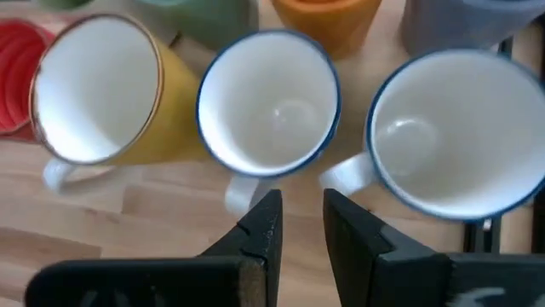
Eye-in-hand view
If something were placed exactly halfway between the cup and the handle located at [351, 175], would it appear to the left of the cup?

no

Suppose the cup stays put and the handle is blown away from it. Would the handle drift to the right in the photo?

yes

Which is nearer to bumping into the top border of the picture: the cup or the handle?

the cup

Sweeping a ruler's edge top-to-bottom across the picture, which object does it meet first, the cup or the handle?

the cup

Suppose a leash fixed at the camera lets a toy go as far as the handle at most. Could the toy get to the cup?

no

